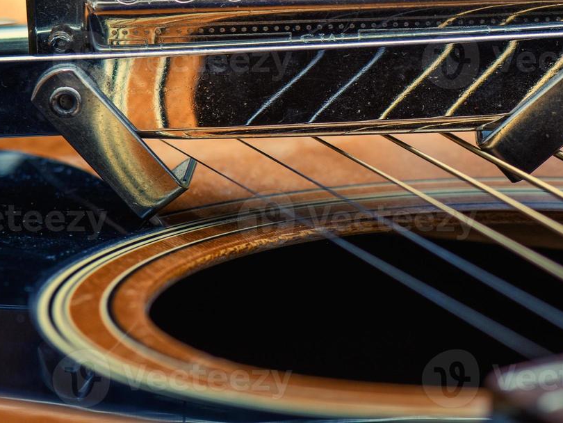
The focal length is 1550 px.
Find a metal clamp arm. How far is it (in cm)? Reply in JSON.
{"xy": [109, 141], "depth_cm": 23.7}
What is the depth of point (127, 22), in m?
0.233
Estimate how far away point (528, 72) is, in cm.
23.4
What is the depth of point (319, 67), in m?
0.235
